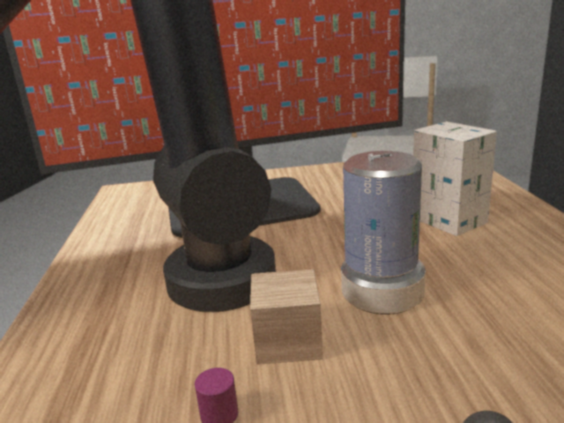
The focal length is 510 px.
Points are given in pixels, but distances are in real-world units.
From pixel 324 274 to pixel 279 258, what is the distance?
2.70 inches

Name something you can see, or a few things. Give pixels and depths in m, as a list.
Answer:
- can (382, 213): 0.462 m
- monitor (267, 69): 0.717 m
- cylinder (217, 396): 0.365 m
- box (455, 175): 0.619 m

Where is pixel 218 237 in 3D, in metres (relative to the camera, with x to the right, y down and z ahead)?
(-0.063, 0.025, 0.495)

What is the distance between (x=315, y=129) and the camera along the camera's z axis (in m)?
0.766

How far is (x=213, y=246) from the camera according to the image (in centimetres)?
51.7

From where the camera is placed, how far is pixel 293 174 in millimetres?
918

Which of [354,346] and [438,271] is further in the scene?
[438,271]

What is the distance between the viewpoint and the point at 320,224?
2.317ft

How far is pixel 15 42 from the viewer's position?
2.062 ft

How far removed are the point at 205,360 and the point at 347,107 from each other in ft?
1.512

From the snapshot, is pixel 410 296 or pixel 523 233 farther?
pixel 523 233

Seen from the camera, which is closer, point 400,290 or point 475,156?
point 400,290

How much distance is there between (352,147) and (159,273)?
6.483 feet

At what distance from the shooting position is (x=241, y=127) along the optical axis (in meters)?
0.737

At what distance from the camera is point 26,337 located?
0.503m

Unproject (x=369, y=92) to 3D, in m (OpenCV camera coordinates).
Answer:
(0.133, -0.180, 0.767)

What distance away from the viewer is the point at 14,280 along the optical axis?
2423 mm

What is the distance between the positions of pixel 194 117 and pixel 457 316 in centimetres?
31.3
